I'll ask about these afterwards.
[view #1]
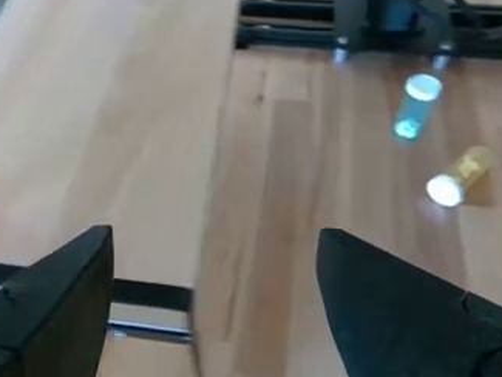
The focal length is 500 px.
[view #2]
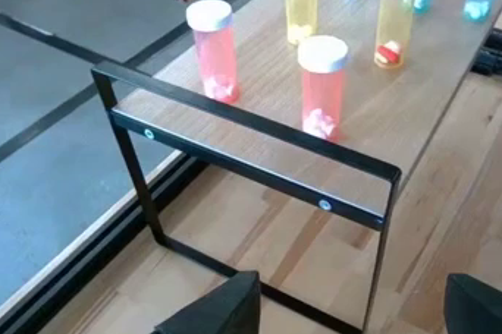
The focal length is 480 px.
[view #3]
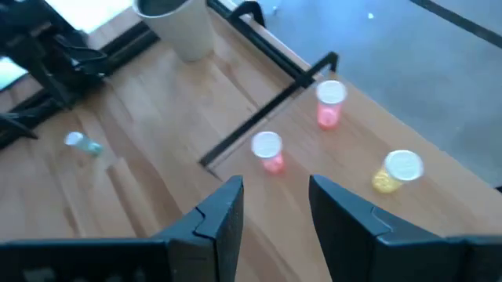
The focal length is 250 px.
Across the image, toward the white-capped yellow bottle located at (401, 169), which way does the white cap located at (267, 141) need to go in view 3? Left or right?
right
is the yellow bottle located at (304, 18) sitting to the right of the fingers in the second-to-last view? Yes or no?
no
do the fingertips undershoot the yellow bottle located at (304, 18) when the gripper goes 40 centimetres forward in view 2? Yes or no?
no
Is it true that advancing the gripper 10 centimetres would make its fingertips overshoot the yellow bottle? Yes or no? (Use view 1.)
no
